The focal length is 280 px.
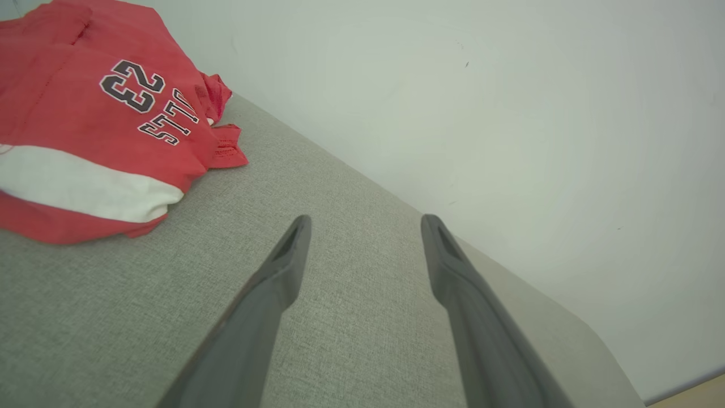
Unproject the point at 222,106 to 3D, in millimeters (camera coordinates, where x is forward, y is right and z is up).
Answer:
(289, -152, 117)

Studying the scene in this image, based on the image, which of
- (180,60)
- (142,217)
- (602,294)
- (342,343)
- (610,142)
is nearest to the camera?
(142,217)

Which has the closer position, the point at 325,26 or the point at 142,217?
the point at 142,217

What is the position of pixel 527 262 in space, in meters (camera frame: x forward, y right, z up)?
(0.741, 0.441, -0.126)

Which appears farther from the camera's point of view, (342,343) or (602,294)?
(602,294)

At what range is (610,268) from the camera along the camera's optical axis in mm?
728

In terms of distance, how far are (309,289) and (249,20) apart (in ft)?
1.79

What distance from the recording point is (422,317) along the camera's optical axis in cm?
28.5

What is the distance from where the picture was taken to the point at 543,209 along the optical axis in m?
0.66

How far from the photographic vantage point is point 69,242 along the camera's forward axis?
0.16 metres

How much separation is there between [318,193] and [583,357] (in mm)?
527

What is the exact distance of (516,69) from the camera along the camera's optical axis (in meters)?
0.52

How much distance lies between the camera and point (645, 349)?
86.7 centimetres

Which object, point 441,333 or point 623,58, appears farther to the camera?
point 623,58

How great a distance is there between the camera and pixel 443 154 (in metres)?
0.61

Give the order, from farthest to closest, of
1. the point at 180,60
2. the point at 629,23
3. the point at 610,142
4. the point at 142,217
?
the point at 610,142 → the point at 629,23 → the point at 180,60 → the point at 142,217

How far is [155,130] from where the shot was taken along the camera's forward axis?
207 mm

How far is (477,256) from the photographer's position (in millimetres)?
524

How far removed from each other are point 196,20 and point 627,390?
1.09 metres

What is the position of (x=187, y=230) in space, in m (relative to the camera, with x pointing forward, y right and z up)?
(0.209, -0.137, -0.011)

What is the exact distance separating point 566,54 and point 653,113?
0.772ft

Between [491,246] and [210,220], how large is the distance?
2.232ft

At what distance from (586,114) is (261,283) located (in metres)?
0.71
